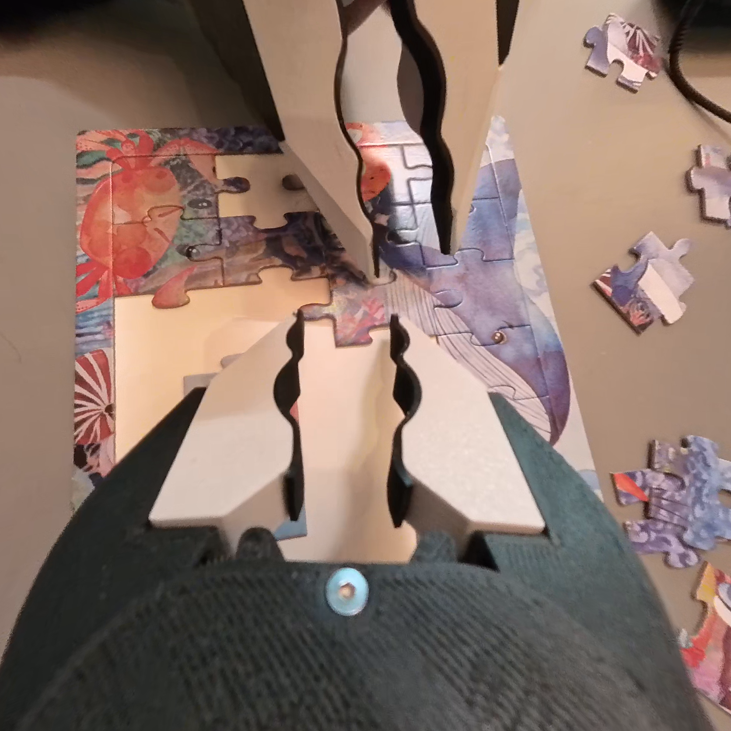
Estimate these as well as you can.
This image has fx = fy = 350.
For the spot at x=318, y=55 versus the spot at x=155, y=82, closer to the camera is the spot at x=318, y=55.
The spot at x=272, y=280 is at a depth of 15.9 cm.
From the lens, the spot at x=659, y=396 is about 17.8 cm away.
